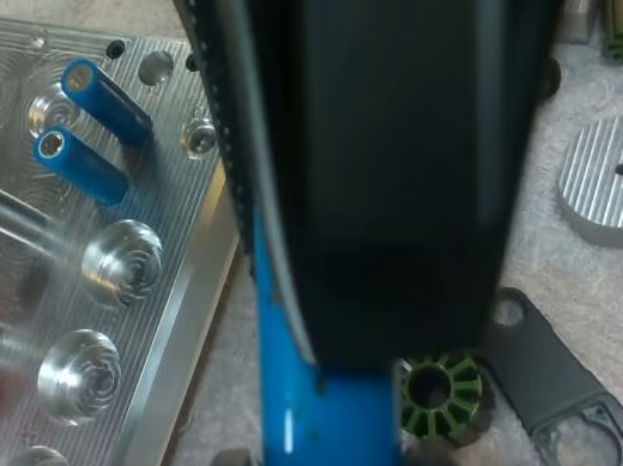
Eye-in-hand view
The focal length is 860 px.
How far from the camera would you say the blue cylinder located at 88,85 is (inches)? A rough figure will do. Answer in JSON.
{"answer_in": 14}

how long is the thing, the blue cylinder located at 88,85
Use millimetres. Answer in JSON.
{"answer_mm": 47}

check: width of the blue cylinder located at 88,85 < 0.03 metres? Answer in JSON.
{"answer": true}

